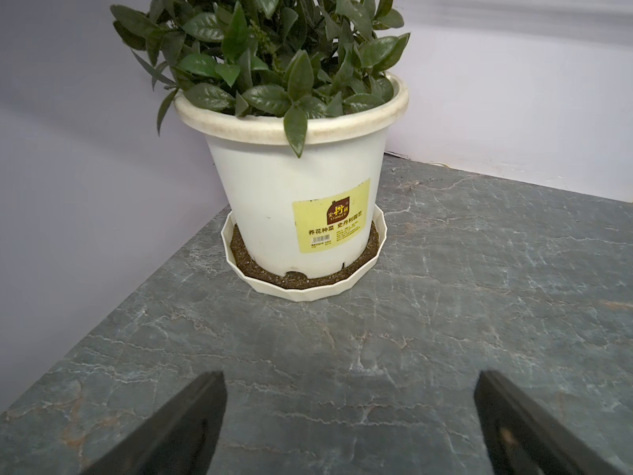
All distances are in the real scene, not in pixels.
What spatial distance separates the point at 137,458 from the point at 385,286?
0.679 ft

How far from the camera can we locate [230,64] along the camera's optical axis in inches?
5.93

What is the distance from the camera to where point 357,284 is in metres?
0.249

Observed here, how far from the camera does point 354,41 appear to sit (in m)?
0.166

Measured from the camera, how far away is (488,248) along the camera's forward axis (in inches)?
10.62

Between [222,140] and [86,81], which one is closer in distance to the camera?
[222,140]

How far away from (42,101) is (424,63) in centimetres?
38.9

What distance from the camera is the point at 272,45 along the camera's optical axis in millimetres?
160

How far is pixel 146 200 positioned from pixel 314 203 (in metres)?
0.181

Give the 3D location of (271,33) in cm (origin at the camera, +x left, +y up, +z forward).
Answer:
(2.6, 11.3, 16.0)

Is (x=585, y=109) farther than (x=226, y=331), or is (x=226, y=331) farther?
(x=585, y=109)

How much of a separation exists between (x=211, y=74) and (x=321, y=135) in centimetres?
7.0

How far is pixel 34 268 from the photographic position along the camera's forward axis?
0.210 m

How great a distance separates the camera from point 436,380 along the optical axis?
184 mm

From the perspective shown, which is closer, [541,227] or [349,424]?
[349,424]

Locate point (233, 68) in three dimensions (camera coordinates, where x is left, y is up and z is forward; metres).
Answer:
(0.042, 0.082, 0.142)

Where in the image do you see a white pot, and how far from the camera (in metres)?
(302, 205), 0.186 metres

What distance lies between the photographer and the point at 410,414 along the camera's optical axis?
0.171m
